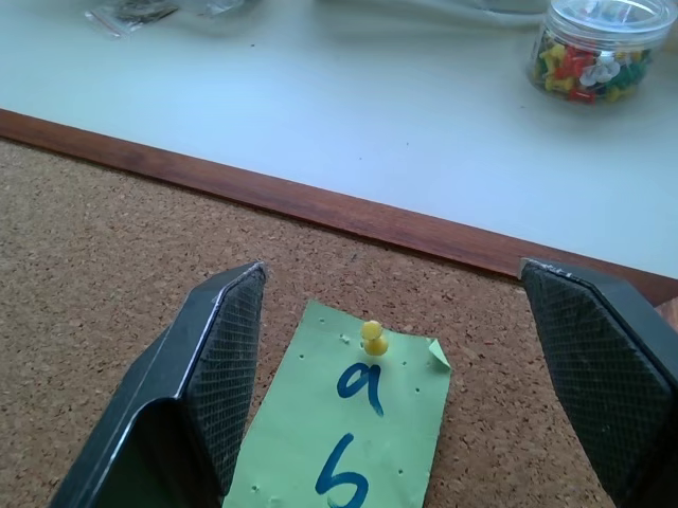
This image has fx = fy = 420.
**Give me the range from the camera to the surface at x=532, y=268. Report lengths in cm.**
About 9.4 cm.

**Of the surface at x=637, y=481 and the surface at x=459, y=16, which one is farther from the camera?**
The surface at x=459, y=16.

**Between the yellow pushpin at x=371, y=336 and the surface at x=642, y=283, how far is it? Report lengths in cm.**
About 9.8 cm.

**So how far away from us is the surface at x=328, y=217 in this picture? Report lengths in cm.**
About 16.6 cm.

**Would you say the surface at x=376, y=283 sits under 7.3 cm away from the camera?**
No.

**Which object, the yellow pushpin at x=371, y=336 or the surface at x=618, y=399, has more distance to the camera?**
The yellow pushpin at x=371, y=336.

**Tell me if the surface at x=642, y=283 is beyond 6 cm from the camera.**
Yes.

